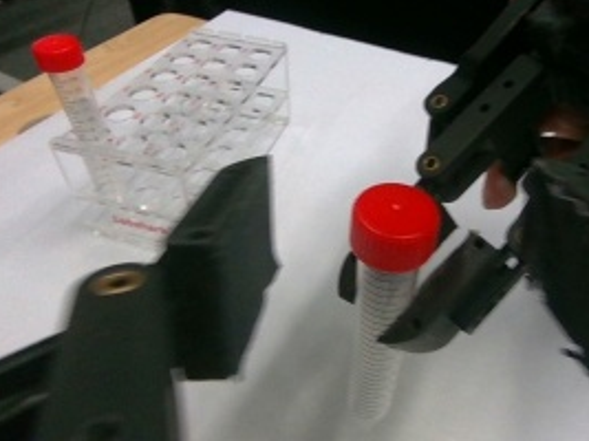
1. Tell me if the red cap at (395, 212) would slide into a 0.05 meters opening without touching the sides. Reply YES or NO.
YES.
2. Can you tell how far the red cap at (395, 212) is from the camera in m? Tell me briefly.
0.113 meters.
